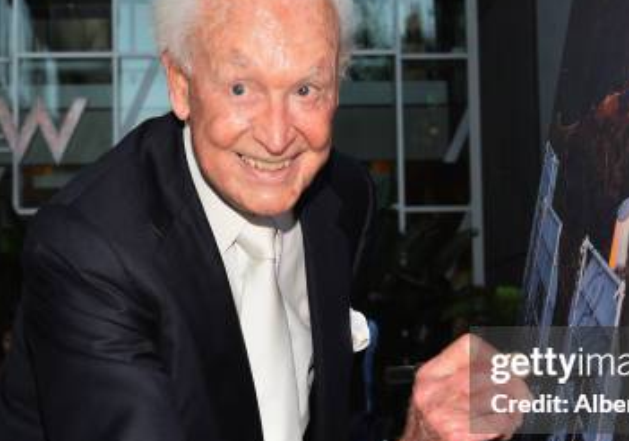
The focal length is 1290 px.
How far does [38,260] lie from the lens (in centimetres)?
162

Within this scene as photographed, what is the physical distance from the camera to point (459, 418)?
4.01ft

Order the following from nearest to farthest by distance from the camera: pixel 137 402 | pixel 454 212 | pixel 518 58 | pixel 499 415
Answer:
pixel 499 415 < pixel 137 402 < pixel 518 58 < pixel 454 212

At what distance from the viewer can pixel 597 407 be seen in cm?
130

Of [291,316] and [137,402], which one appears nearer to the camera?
[137,402]

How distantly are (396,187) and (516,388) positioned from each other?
14468 millimetres

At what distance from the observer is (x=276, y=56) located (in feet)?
5.14

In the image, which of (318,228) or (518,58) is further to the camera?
(518,58)

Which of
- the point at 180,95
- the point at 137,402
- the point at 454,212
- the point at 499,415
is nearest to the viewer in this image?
the point at 499,415

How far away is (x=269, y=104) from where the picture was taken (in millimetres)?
1603

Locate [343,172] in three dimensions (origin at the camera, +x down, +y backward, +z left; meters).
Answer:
(-0.08, -2.22, -0.05)

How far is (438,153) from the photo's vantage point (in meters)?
15.7

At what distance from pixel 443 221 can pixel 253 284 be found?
454 inches

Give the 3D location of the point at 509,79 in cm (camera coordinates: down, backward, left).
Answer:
(-137, -1250, -190)

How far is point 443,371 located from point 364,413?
42.9 inches

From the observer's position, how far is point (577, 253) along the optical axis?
1.55 meters

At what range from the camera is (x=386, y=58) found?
15.8 meters

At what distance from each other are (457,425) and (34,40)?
49.7ft

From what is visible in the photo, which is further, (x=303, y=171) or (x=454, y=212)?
(x=454, y=212)

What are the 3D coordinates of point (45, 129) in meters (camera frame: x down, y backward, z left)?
(-1.05, -15.12, 3.11)

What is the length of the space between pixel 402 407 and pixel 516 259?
6.58 metres

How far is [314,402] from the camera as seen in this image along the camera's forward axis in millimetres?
1899

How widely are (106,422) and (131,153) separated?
494 millimetres
